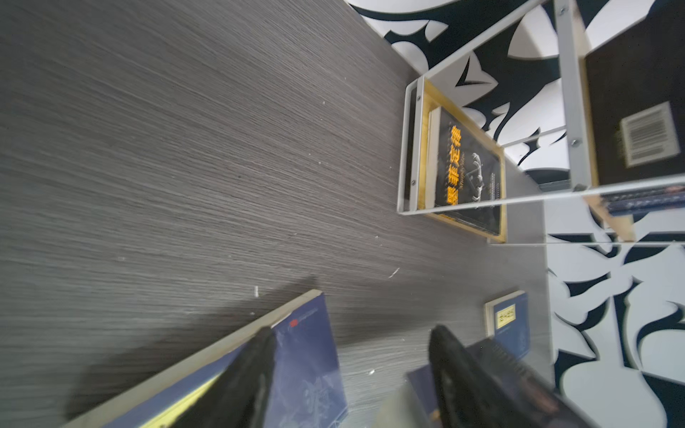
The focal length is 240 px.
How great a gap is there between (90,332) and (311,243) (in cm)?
17.2

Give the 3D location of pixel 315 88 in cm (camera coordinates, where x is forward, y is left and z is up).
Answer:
(29.4, 4.4, 13.3)

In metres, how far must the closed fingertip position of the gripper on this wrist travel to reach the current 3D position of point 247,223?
0.17

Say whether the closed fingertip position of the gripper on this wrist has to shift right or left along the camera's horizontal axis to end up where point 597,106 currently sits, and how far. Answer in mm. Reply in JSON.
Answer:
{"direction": "right", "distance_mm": 233}

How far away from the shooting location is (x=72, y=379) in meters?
0.15

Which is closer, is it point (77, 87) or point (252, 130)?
point (77, 87)

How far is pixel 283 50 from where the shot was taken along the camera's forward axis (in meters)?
0.27

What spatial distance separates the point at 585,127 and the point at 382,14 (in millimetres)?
329

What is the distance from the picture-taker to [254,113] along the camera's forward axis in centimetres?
24.4

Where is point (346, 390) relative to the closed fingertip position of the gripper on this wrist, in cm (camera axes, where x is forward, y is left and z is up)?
(17.7, 0.4, -14.5)

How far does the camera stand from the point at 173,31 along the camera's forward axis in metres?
0.21

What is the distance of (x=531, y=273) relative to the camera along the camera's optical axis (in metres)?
0.66

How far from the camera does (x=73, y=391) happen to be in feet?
0.50

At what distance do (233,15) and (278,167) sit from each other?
0.491ft

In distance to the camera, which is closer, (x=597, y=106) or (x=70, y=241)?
(x=70, y=241)

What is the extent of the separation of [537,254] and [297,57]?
2.605 ft

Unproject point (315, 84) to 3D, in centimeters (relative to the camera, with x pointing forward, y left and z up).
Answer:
(29.3, 4.4, 13.8)

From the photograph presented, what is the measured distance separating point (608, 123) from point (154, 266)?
0.40 m

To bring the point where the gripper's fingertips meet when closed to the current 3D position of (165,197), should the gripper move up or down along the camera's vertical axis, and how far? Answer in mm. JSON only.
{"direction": "up", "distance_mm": 56}

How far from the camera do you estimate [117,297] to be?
169 mm

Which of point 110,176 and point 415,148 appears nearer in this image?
point 110,176

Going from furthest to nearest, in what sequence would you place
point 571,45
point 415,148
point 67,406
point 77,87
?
point 415,148 > point 571,45 > point 77,87 > point 67,406

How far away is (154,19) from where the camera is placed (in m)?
0.20

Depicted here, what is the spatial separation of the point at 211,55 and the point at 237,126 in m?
0.06

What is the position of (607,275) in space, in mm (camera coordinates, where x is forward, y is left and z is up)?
(681, -730, -191)

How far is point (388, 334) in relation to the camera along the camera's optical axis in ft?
1.04

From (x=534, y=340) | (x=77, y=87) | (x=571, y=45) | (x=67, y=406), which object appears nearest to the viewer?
(x=67, y=406)
